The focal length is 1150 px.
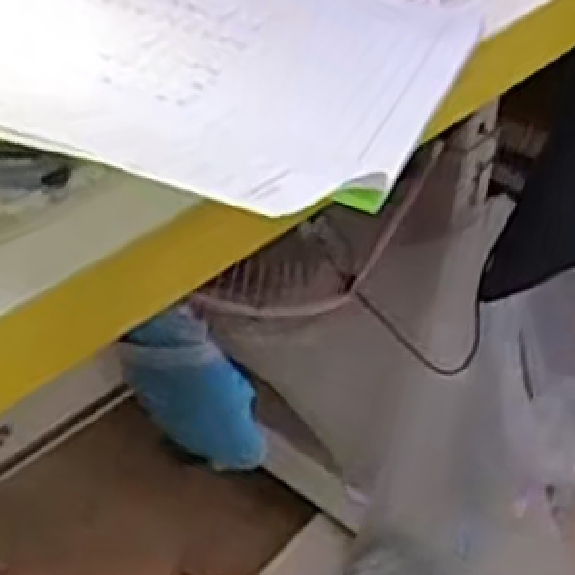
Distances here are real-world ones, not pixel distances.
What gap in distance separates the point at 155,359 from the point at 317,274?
7.05 inches

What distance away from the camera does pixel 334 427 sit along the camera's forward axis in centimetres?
99.0

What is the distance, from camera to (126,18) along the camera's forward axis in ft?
1.590

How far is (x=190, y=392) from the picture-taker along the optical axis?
25.95 inches

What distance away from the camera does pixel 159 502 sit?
3.595 ft

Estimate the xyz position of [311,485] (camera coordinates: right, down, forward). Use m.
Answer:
(0.024, 0.194, 1.127)

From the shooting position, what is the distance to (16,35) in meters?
0.466

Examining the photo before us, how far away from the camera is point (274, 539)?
1.128 m

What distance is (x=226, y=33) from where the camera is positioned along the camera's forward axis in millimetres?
495

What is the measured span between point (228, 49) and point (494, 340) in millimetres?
415

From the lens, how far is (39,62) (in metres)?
0.456

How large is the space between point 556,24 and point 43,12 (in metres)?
0.241

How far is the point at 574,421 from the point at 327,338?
19.7cm

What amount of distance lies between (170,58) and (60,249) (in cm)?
11.6

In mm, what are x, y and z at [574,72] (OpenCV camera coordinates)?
(150, -113, 597)

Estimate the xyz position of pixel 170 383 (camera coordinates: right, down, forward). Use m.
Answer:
(-0.066, 0.054, 0.660)

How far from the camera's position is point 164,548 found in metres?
1.100
